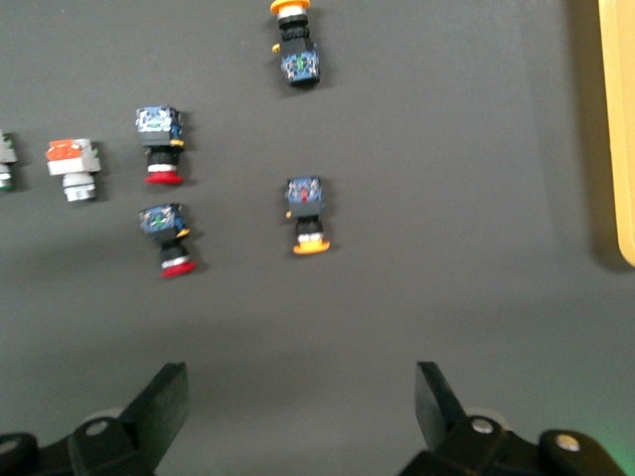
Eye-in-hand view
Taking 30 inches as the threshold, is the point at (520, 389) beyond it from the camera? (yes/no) No.
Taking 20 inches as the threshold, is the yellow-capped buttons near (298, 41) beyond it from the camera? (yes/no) No.
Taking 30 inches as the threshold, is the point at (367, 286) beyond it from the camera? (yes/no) No.
